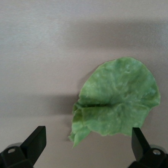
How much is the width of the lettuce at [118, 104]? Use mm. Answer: 123 millimetres
